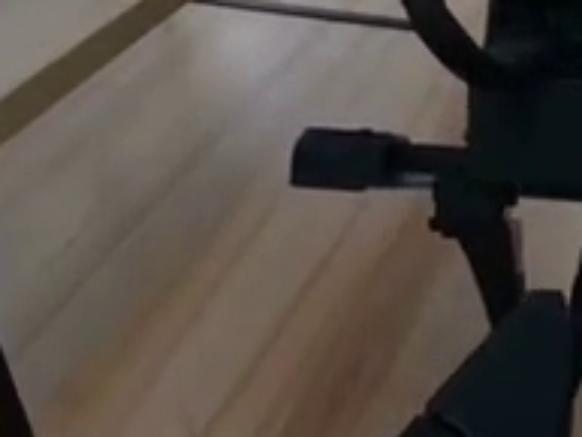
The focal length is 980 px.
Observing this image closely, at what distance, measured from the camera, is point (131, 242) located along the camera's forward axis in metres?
0.478

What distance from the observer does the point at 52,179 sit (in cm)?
53.3

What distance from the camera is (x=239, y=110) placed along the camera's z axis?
0.573 m

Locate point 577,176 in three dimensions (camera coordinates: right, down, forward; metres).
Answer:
(0.085, -0.012, 0.281)

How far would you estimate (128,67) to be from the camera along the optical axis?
62.9 cm

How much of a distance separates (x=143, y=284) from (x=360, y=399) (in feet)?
0.398

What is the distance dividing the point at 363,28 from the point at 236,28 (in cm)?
8.5

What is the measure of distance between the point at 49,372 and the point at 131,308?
0.044 metres

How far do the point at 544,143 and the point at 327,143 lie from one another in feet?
0.330

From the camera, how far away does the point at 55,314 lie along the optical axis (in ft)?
1.454

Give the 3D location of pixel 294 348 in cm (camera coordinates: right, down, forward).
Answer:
(0.3, 5.2, 40.8)

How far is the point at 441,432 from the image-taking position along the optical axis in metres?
0.071

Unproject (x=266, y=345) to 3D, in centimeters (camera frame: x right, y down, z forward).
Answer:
(-0.8, 5.1, 41.1)

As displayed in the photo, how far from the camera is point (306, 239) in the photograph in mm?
466

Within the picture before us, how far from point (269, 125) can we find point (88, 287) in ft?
0.493

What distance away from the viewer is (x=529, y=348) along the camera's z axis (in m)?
0.087

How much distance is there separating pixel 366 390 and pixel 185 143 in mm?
215

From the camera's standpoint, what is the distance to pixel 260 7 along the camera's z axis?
2.264ft
